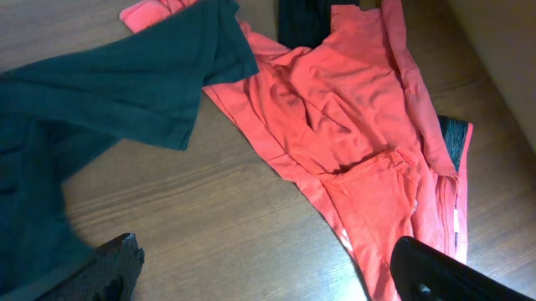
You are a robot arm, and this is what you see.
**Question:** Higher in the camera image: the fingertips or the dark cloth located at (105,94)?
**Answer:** The dark cloth located at (105,94).

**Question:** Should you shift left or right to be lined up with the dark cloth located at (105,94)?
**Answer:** left

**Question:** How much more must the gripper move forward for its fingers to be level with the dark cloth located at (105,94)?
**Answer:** Approximately 32.2 centimetres.

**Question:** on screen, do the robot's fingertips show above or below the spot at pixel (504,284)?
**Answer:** Above.

